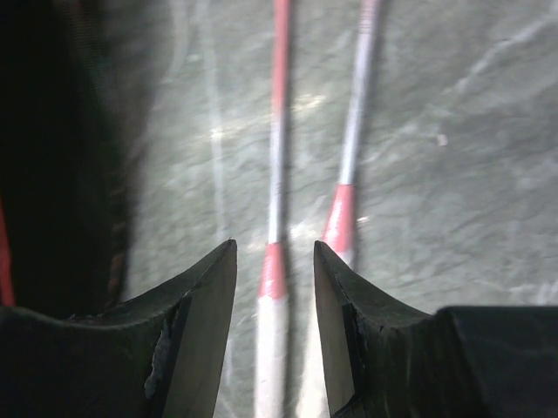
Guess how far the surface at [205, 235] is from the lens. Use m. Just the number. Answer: 0.289
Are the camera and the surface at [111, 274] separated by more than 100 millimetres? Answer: Yes.
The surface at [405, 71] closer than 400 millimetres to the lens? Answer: Yes.
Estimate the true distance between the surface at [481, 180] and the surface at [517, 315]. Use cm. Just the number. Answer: 19.5
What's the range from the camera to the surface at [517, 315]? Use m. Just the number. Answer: 0.033
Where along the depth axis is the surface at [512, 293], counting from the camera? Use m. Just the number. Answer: 0.216
